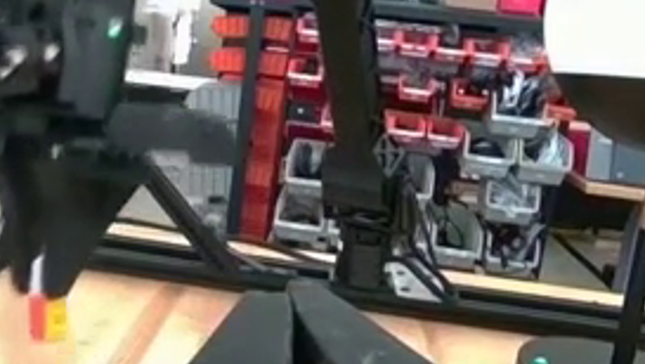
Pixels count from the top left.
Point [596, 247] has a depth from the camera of 3.88 m.
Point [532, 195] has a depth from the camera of 2.34 m.
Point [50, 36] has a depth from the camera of 0.33 m.
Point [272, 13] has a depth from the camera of 2.61 m.
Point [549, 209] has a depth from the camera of 2.41 m.
